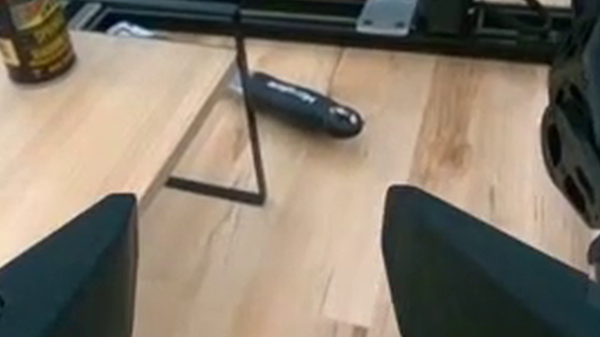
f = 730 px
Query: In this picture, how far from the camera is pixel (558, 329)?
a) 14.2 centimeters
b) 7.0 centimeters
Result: b
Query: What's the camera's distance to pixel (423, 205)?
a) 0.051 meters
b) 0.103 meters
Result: b
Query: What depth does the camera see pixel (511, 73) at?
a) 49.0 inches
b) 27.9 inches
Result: b
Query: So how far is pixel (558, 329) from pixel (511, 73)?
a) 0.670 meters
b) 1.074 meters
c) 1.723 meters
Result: a
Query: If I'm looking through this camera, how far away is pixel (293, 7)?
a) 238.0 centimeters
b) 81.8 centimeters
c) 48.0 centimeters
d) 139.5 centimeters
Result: b
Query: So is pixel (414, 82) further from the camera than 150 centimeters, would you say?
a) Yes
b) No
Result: b
